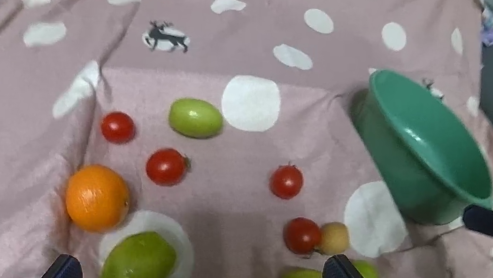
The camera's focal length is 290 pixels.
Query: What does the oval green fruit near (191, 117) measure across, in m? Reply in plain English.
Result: About 0.050 meters across.
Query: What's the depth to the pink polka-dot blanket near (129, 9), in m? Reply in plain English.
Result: Depth: 0.438 meters.
